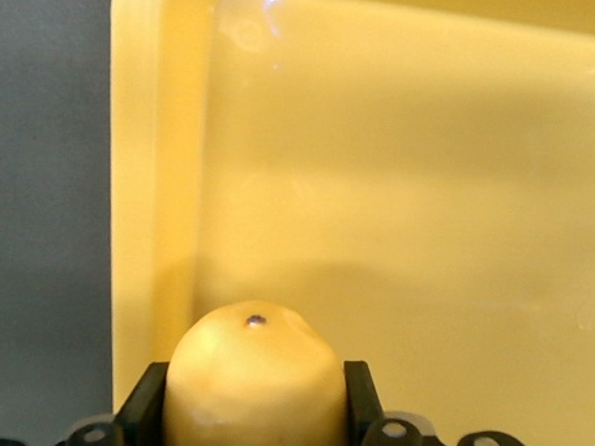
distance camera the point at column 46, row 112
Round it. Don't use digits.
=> Seven inches
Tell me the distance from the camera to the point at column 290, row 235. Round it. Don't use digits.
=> Eight inches
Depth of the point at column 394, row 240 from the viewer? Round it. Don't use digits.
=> Eight inches
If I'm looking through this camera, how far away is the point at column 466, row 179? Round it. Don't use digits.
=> Seven inches
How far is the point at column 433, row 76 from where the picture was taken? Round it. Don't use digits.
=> Seven inches
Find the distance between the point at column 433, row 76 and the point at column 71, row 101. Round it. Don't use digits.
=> Five inches
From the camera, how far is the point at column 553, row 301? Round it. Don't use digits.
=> Eight inches
